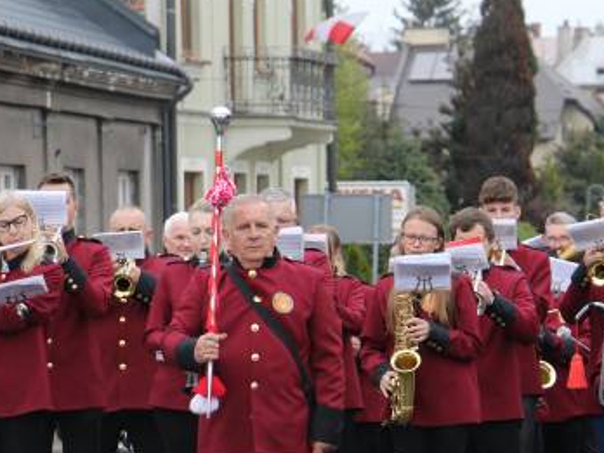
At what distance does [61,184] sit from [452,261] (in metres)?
2.27

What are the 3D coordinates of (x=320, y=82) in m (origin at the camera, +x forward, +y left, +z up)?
(41.87, -0.31, 2.45)

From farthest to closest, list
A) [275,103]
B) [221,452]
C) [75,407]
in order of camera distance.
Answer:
[275,103]
[75,407]
[221,452]

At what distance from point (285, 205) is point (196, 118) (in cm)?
2475

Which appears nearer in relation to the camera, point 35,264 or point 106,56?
point 35,264

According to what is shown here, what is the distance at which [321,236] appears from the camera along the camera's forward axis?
13.2m

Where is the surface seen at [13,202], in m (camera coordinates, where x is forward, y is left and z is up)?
(11.52, 1.35, 0.11)

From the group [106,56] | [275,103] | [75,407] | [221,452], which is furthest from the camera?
[275,103]

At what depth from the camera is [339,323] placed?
10478mm

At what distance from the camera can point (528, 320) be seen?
39.4 ft

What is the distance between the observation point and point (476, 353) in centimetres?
1143

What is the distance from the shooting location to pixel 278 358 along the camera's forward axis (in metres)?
10.2

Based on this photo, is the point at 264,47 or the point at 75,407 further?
the point at 264,47

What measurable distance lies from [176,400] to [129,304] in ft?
5.85

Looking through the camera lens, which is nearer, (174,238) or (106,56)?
(174,238)

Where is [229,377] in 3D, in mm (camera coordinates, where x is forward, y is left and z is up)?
(10256, 301, -631)

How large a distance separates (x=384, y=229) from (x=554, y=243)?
80.2ft

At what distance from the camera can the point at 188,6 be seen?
37.9 metres

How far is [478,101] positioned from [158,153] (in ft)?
135

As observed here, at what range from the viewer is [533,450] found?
13.1 m

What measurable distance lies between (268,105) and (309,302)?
2942cm

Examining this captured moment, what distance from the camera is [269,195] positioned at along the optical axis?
12.7m

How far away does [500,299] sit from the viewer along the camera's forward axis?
11867 mm
